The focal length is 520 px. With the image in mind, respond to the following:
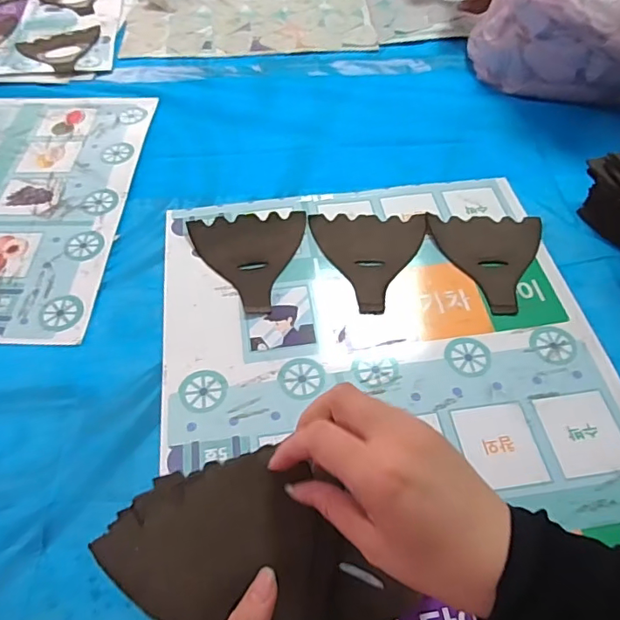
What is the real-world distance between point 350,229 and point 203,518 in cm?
33.8

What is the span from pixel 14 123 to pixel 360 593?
67.1cm

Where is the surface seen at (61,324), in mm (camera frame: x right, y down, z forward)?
(-230, 13, 478)

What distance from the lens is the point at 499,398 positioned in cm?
43.0

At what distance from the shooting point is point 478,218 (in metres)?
0.547

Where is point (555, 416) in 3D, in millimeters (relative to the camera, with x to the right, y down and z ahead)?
(201, 87, 421)

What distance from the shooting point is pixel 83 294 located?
0.497 meters

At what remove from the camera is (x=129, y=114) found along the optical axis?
2.156ft

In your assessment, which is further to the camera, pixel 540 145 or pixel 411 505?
pixel 540 145

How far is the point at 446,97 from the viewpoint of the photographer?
2.188ft

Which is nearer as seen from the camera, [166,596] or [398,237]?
[166,596]

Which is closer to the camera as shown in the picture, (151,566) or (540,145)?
(151,566)

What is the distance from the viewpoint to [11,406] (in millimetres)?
426

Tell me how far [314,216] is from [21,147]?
376 millimetres

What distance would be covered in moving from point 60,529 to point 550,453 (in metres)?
0.372

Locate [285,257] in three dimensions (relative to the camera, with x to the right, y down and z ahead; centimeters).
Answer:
(-2.4, -5.3, 51.9)

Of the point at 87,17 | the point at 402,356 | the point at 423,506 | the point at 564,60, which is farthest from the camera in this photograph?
the point at 87,17

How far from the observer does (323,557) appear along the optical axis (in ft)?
0.969

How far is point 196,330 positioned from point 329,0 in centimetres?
64.7

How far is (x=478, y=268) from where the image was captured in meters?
0.505

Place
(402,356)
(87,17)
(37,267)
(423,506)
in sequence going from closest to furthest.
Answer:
(423,506) < (402,356) < (37,267) < (87,17)

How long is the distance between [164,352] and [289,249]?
161 millimetres

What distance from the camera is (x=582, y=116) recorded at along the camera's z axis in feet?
2.076
